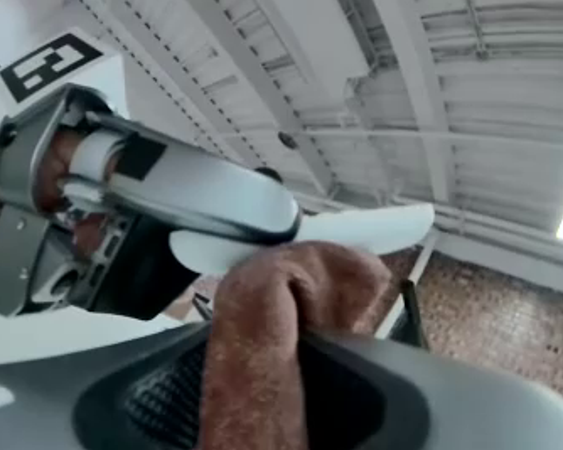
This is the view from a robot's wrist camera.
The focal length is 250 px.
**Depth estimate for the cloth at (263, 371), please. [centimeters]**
7.4

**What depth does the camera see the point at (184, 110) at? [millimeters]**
5510

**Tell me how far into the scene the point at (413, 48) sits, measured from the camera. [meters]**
1.381

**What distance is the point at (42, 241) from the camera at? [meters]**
0.092

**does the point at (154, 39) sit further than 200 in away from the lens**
No

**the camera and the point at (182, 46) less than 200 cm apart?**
No

